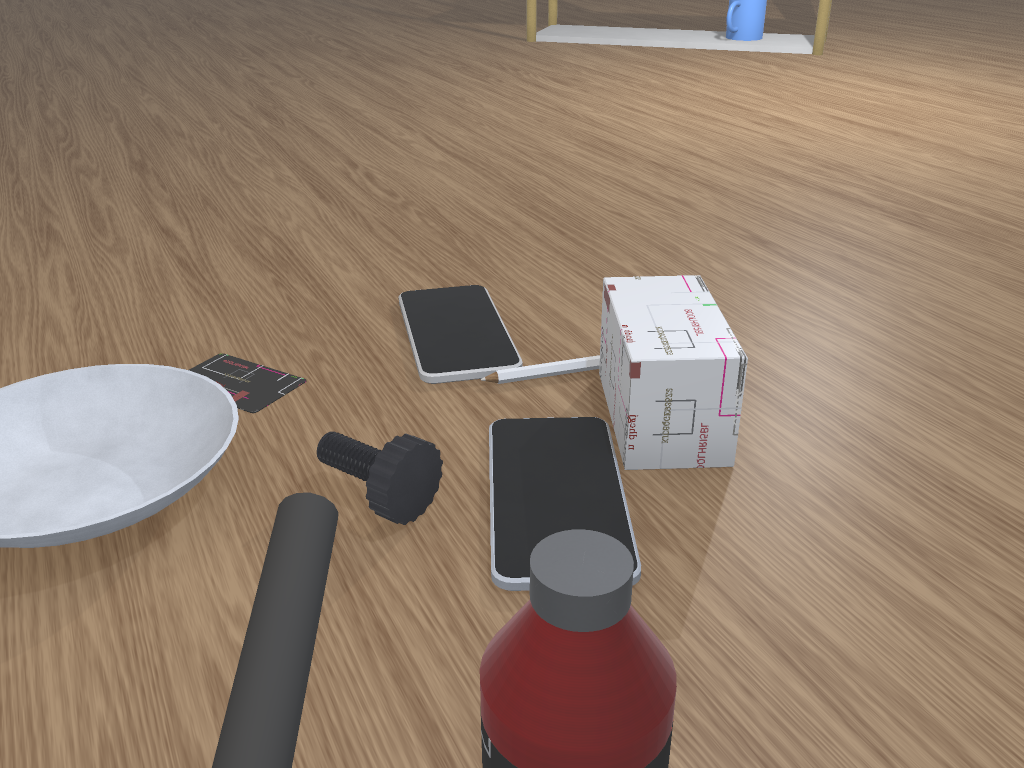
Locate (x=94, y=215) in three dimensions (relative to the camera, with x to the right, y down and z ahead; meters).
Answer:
(-0.442, -0.178, 0.993)

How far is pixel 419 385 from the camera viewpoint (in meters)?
0.66

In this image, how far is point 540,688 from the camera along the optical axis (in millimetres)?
270

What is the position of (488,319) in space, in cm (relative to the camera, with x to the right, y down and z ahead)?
(-1.8, -5.1, 73.8)

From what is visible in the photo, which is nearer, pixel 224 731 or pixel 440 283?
pixel 224 731

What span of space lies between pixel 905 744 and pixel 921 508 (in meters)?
0.18

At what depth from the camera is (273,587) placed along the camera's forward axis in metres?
0.30

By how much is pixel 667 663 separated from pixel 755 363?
0.43 metres

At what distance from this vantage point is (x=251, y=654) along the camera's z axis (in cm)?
28.3

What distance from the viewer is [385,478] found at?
0.50 m

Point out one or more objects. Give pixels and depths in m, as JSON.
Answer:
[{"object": "phone", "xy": [551, 490], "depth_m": 0.535}]

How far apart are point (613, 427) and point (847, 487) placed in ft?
0.48

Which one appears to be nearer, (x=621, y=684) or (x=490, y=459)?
(x=621, y=684)

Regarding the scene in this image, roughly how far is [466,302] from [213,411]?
252 millimetres

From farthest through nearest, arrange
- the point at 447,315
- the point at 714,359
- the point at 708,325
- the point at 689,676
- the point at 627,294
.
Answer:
the point at 447,315, the point at 627,294, the point at 708,325, the point at 714,359, the point at 689,676

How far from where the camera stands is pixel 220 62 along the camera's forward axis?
1.78 metres

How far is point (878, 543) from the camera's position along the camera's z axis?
504 mm

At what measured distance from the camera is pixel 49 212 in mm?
1003
